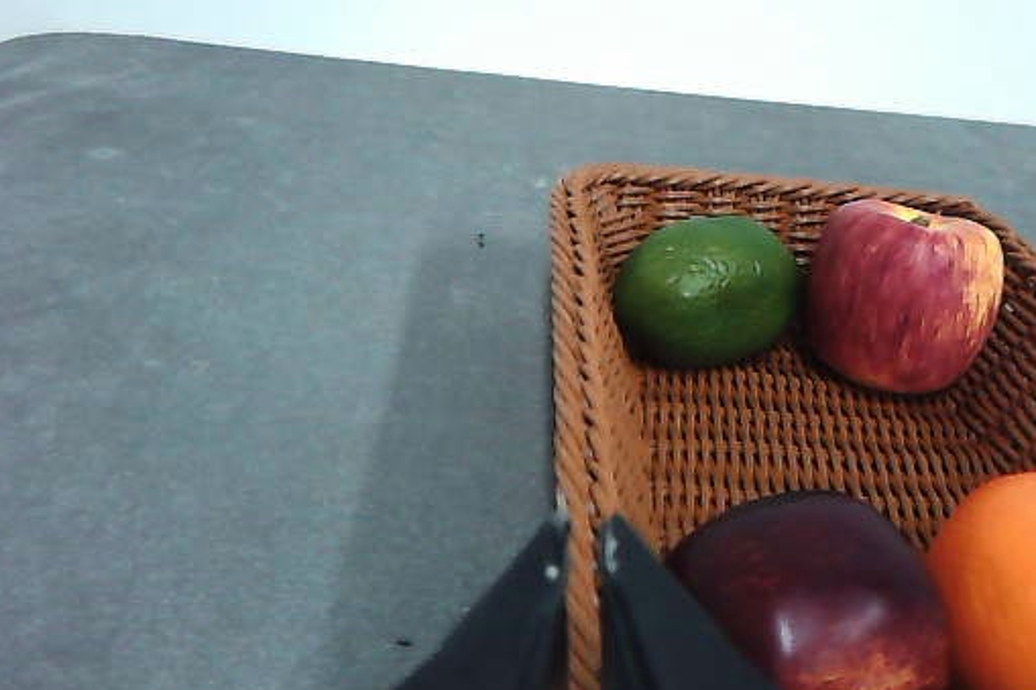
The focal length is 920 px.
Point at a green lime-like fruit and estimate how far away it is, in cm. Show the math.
Location: (711, 285)
Edges: (613, 292), (800, 292)
Span in the image = 800 - 613 = 187 px
Real span ≈ 7.3 cm
Distance = focal length × real span / span in the image = 920 × 7.3 / 187 = 35.9 cm
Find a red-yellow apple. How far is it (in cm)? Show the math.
Location: (904, 279)
Edges: (809, 279), (994, 319)
Span in the image = √((994 - 809)² + (319 - 279)²) = 189 px
Real span ≈ 6.7 cm
Distance = focal length × real span / span in the image = 920 × 6.7 / 189 = 32.6 cm
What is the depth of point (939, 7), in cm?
69.9
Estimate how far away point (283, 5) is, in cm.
68.2
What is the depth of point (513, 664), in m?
0.088
